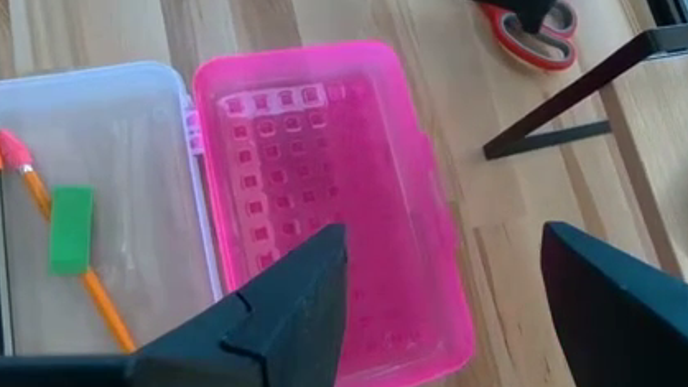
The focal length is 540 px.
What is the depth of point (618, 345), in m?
0.08
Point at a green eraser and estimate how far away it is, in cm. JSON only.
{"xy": [73, 198], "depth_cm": 29.9}
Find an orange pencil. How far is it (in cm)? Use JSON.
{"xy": [15, 150], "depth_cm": 30.3}
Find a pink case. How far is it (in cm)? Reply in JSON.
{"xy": [318, 150], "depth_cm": 35.9}
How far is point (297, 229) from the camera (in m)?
0.34
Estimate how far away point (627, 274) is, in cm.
8.0
